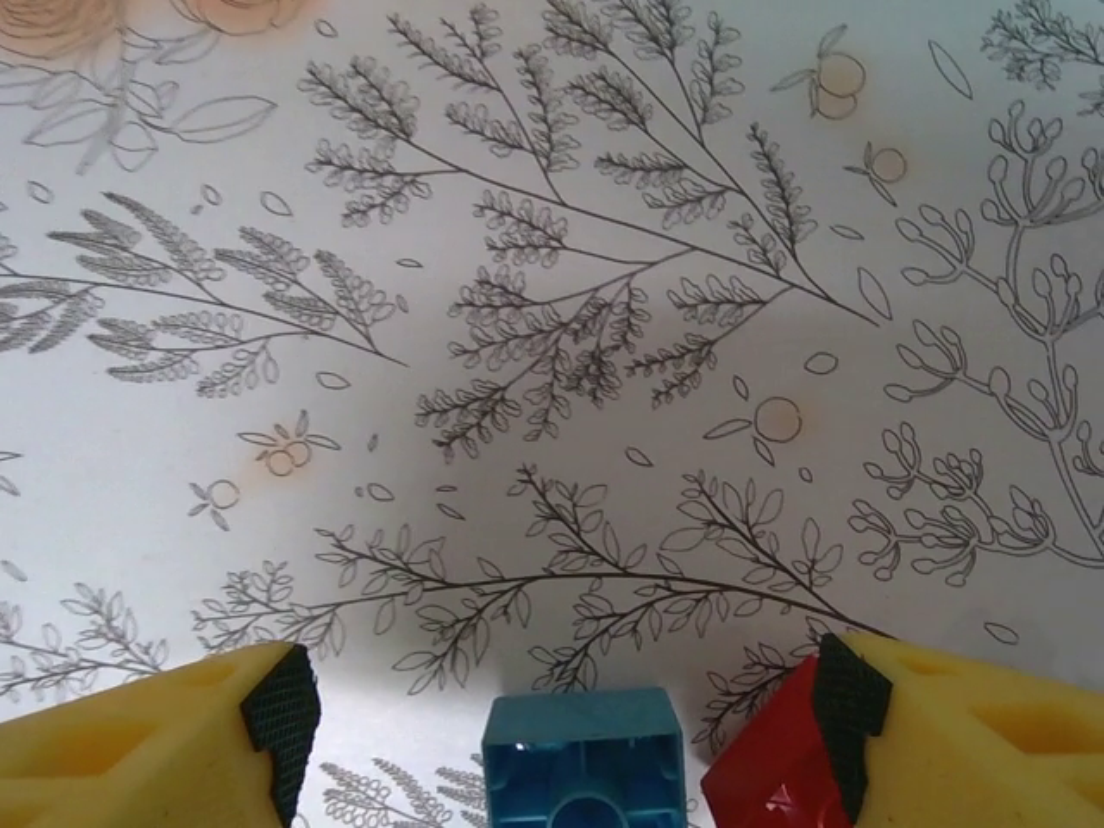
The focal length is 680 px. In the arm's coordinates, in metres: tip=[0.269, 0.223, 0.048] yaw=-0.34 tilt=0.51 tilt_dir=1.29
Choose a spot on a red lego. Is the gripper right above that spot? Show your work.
Red lego: at (771, 780)
Spot straight below the gripper: (569, 614)
Offset right in the image ≈ 0.033 m
Offset up in the image ≈ -0.023 m
Image right, in the arm's axes = (cos(yaw), sin(yaw)) = (cos(-0.34), sin(-0.34)) = (0.943, -0.333)
Image up, in the arm's axes = (-sin(yaw), cos(yaw)) = (0.333, 0.943)
Move = offset right × image right + offset up × image up = 0.033 × (0.943, -0.333) + (-0.023) × (0.333, 0.943) = (0.023, -0.033) m
New position = tip + move = (0.269, 0.223) + (0.023, -0.033) = (0.292, 0.190) m
Length of the move = √(0.023² + (-0.033)²) = 0.040 m
Lined up (within 0.02 m)? 0.040 ≥ 0.02, so no
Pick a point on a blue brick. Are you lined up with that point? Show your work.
Blue brick: at (573, 759)
Spot straight below the gripper: (569, 614)
Offset right in the image ≈ 0.000 m
Offset up in the image ≈ -0.021 m
Image right, in the arm's axes = (cos(yaw), sin(yaw)) = (cos(-0.34), sin(-0.34)) = (0.943, -0.333)
Image up, in the arm's axes = (-sin(yaw), cos(yaw)) = (0.333, 0.943)
Move = offset right × image right + offset up × image up = 0.000 × (0.943, -0.333) + (-0.021) × (0.333, 0.943) = (-0.007, -0.020) m
New position = tip + move = (0.269, 0.223) + (-0.007, -0.020) = (0.262, 0.203) m
Length of the move = √((-0.007)² + (-0.020)²) = 0.021 m
Lined up (within 0.02 m)? 0.021 ≥ 0.02, so no
